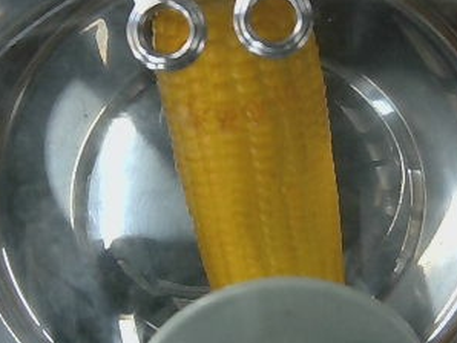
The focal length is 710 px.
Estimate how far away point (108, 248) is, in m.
0.27
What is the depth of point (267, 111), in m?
0.21
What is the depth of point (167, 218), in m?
0.28
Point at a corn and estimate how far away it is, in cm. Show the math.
Location: (246, 114)
Edges: (172, 143), (329, 124)
Span in pixels = √((329 − 172)² + (143 − 124)²) = 158 px
True span ≈ 5.0 cm
Distance from the camera = focal length × true span / span in pixels = 710 × 5.0 / 158 = 22.5 cm
